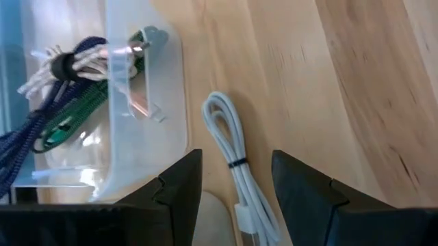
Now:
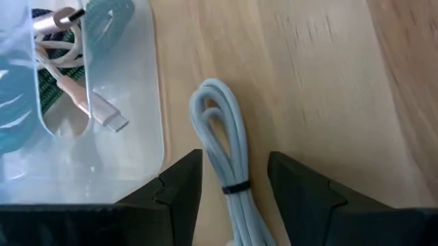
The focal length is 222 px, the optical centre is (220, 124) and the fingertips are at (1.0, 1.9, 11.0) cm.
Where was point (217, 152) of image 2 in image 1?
[222, 140]
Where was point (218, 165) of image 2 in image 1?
[224, 148]
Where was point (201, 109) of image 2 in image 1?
[209, 112]
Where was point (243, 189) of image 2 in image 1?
[243, 162]
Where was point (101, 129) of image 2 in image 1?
[148, 121]
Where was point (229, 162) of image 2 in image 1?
[231, 146]
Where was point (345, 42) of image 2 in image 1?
[314, 66]
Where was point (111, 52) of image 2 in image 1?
[150, 68]
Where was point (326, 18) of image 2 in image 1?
[302, 50]
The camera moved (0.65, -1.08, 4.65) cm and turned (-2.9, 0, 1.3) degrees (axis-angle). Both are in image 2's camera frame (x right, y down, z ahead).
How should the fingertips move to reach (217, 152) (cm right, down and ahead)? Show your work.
Match in image 1: (222, 140)
Lens distortion: small
Without the rotation = (222, 140) rotated by (2.9, 0, -1.3) degrees = (222, 129)
Shift in y = 129 − 152 = -23 px
Pixels from centre = 129 − 124 = 5 px
Depth = (focal length × move down − pixels from centre × move ahead) ÷ shift = (222 × (-1.08) − 5 × 4.65) ÷ (-23) = (-239.76 − 23.25) ÷ (-23) = -263.01 ÷ (-23) = 11.4 cm
Right of the camera = (x − centre x) × depth ÷ focal length = (217 − 220) × 11.4 ÷ 222 = -0.2 cm
Down from the camera = (y − centre y) × depth ÷ focal length = (152 − 124) × 11.4 ÷ 222 = 1.4 cm
Offset = (right, down, depth) − fingertips = (-0.2, 1.4, 11.4) − (1.0, 1.9, 11.0) = (-1.2, -0.5, 0.4) cm
Between the fingers? maybe
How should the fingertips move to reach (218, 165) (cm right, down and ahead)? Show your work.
Match in image 1: (224, 148)
Lens distortion: small
Without the rotation = (224, 148) rotated by (2.9, 0, -1.3) degrees = (224, 137)
Shift in y = 137 − 165 = -28 px
Pixels from centre = 137 − 124 = 13 px
Depth = (focal length × move down − pixels from centre × move ahead) ÷ shift = (222 × (-1.08) − 13 × 4.65) ÷ (-28) = (-239.76 − 60.45) ÷ (-28) = -300.21 ÷ (-28) = 10.7 cm
Right of the camera = (x − centre x) × depth ÷ focal length = (218 − 220) × 10.7 ÷ 222 = -0.1 cm
Down from the camera = (y − centre y) × depth ÷ focal length = (165 − 124) × 10.7 ÷ 222 = 2.0 cm
Offset = (right, down, depth) − fingertips = (-0.1, 2.0, 10.7) − (1.0, 1.9, 11.0) = (-1.1, 0.1, -0.3) cm
Between the fingers? yes
